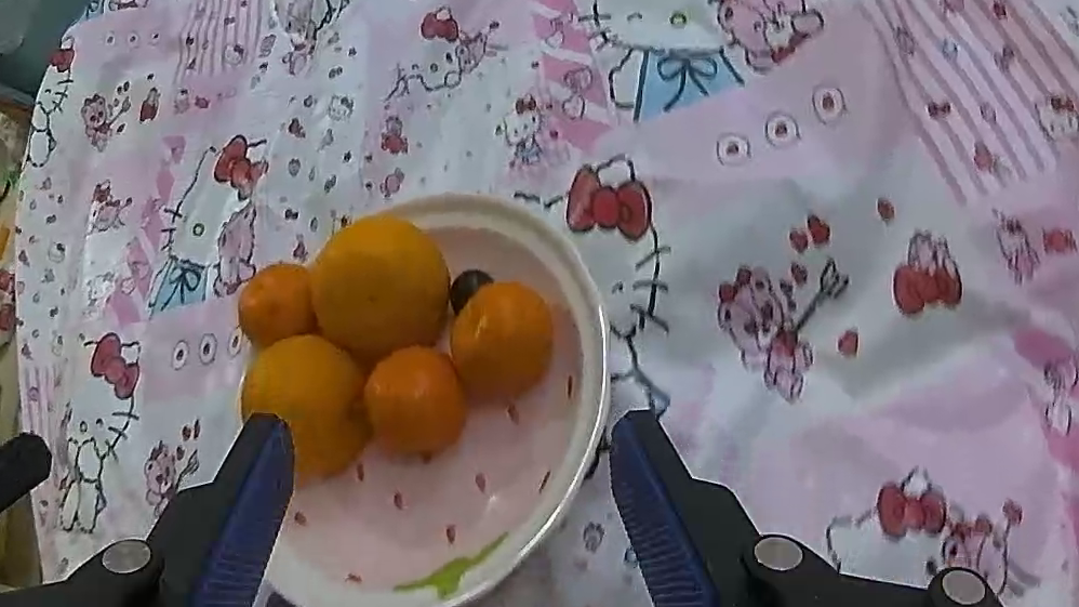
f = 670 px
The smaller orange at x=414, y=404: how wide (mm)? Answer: Roughly 40mm.
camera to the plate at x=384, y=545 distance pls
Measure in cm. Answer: Roughly 26.6cm.
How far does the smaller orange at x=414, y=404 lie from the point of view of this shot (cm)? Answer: Roughly 25.9cm.
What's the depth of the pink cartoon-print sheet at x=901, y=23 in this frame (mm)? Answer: Roughly 218mm.
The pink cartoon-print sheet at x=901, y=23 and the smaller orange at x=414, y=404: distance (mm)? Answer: Roughly 257mm.
